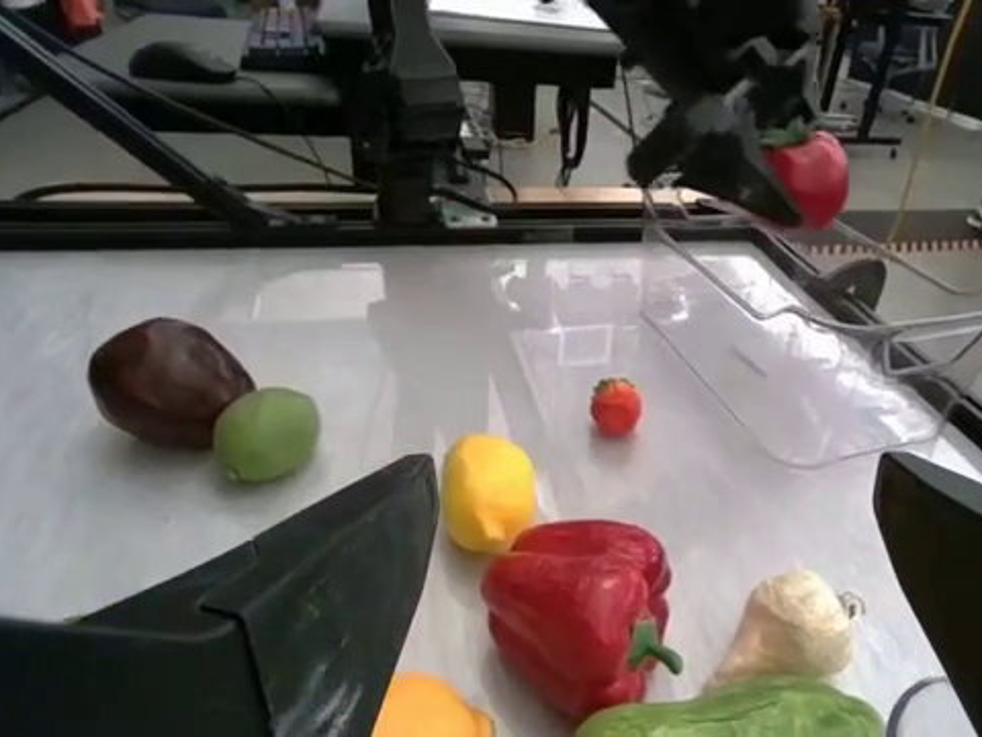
> Viewing this photo the right way up, on which side of the red pepper at (577, 594) does the white garlic at (792, 627) appear: right or left?
[A] right [B] left
[A] right
> Drawing a vertical line through the white garlic at (792, 627), how many of the red pepper at (577, 594) and the white garlic at (792, 627) lie strictly to its right in the picture: one or none?
[A] none [B] one
[A] none
> With y measured downward from the top of the image, whose center has the lower y number, the white garlic at (792, 627) or the lemon at (485, 492)?
[A] the lemon [B] the white garlic
[A] the lemon
